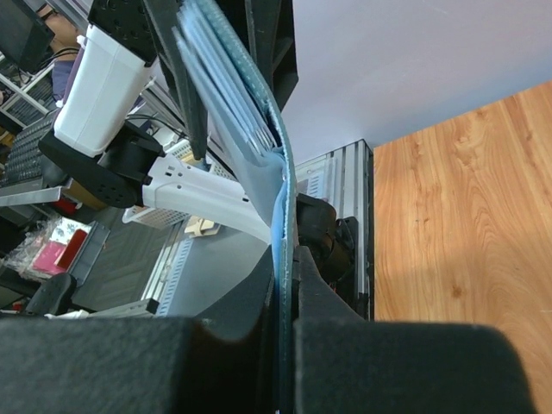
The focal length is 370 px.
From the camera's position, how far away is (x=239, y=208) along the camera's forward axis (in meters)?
0.492

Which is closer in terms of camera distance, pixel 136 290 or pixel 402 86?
pixel 402 86

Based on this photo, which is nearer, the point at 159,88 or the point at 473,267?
the point at 473,267

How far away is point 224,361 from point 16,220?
15.930 feet

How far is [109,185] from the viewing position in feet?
1.545

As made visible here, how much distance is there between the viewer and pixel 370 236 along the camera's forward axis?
1.986 feet

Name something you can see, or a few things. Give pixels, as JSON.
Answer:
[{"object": "card holder", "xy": [282, 194]}]

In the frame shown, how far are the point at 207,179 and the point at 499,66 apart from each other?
52.2cm

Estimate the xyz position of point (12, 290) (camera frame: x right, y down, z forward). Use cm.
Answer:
(-210.2, 66.7, 312.7)

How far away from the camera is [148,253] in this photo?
9.594 ft

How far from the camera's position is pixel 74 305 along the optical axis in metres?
1.932

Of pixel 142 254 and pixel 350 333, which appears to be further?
pixel 142 254

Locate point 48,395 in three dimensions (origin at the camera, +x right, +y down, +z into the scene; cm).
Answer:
(-1.8, 1.5, 3.1)

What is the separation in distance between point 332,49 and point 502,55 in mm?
284

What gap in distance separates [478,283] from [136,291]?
2.570 m

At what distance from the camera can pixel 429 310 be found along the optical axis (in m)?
0.464

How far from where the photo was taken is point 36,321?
0.117ft

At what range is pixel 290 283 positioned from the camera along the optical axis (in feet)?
0.330
